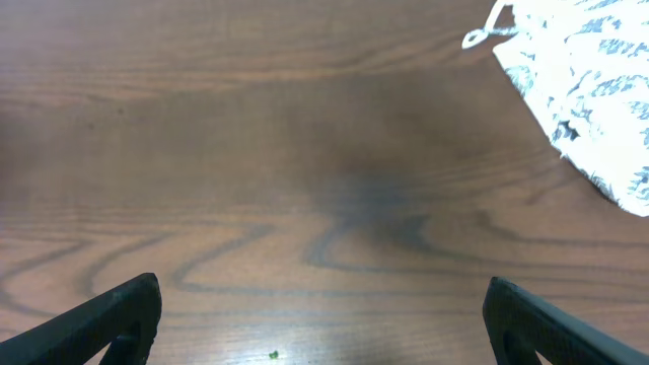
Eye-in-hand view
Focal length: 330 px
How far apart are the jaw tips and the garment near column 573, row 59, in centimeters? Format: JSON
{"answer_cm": 40.7}
